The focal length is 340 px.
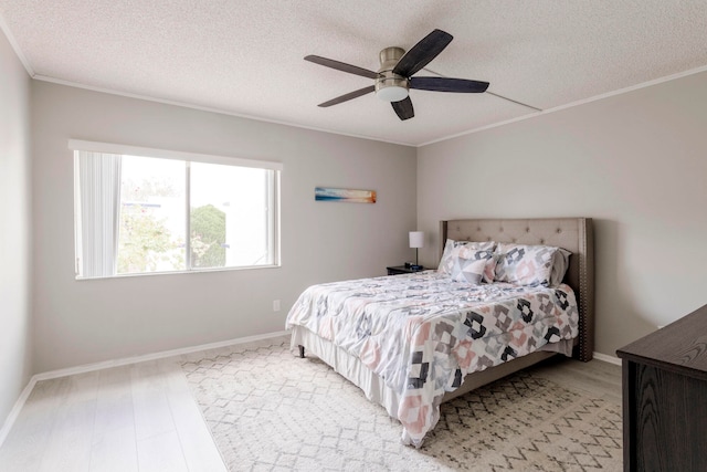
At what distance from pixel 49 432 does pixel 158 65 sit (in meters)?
2.50

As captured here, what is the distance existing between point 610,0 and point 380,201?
3.14 m

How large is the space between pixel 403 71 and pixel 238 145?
7.22 ft

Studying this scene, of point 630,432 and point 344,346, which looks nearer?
point 630,432

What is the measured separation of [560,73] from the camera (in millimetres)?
2652

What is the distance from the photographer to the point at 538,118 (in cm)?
359

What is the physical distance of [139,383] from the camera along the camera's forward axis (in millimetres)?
2711

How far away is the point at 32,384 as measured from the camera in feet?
8.60

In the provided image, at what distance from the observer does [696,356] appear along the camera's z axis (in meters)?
0.94

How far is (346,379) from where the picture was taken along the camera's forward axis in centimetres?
276

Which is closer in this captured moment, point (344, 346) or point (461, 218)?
point (344, 346)

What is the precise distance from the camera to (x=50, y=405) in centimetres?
235

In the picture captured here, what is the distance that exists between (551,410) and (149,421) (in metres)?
2.62

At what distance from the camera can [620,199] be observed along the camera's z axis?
303cm

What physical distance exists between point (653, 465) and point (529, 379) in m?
1.98

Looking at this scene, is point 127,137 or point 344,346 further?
point 127,137

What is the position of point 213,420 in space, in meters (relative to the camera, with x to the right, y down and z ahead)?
(-0.89, 1.18, 2.20)

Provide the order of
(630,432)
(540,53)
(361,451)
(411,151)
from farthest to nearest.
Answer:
(411,151) > (540,53) > (361,451) > (630,432)

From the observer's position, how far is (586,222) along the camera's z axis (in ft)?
10.2

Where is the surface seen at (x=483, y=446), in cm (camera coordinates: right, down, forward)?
(72, 117, 192)

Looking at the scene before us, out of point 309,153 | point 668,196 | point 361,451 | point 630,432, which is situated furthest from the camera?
point 309,153

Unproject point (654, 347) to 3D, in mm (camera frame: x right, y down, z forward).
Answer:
(889, 329, 1014)

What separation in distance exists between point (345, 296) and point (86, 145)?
2503mm
